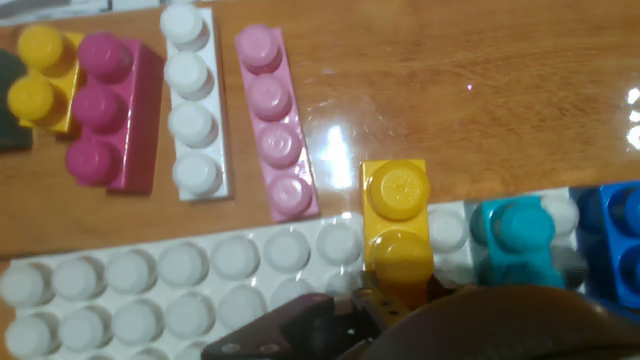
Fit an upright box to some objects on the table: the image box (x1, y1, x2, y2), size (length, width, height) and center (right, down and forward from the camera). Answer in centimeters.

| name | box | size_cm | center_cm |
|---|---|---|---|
| magenta toy brick | [66, 33, 163, 193] | [9.0, 3.1, 5.7] | [-12.4, -3.9, 28.7] |
| magenta toy brick | [235, 25, 319, 222] | [11.9, 3.1, 3.8] | [-2.7, -3.4, 29.1] |
| white toy brick | [160, 4, 232, 201] | [12.2, 3.2, 3.9] | [-7.8, -4.8, 29.4] |

